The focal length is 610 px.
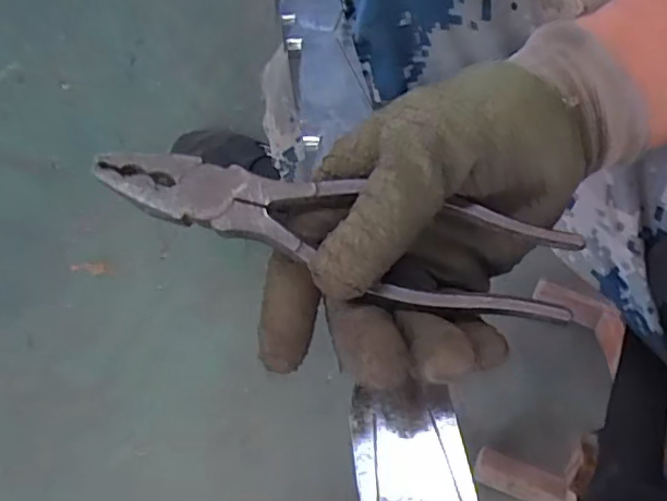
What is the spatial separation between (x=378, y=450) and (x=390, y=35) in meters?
0.26

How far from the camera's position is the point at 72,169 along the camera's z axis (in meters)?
0.80

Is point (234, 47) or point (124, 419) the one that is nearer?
point (124, 419)

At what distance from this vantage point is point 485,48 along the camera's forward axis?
0.35 m

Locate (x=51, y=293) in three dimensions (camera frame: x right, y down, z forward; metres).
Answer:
(-0.351, 0.054, 0.761)

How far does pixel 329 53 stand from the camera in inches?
15.66

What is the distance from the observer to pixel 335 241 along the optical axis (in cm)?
21.9

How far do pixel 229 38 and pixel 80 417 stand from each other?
0.52 meters

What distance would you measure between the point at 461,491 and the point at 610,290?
0.24 metres

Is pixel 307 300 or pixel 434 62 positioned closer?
pixel 307 300

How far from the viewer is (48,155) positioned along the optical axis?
0.80 metres

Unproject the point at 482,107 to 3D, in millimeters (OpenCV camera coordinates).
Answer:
(55, -53, 226)

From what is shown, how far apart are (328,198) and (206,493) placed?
1.838ft

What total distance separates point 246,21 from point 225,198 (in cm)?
65.8

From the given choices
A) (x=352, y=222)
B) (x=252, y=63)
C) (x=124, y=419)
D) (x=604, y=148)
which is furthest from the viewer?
(x=252, y=63)

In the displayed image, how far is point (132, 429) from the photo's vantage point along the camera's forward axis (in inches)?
27.89

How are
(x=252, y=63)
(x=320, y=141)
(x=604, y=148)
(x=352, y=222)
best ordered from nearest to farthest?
(x=352, y=222)
(x=604, y=148)
(x=320, y=141)
(x=252, y=63)

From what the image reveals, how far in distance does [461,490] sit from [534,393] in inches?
21.04

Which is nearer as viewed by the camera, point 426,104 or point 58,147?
point 426,104

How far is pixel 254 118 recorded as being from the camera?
809 mm

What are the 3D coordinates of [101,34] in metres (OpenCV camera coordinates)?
(-0.325, -0.303, 0.855)

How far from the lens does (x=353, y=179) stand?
0.25m

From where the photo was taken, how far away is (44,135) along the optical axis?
2.649ft
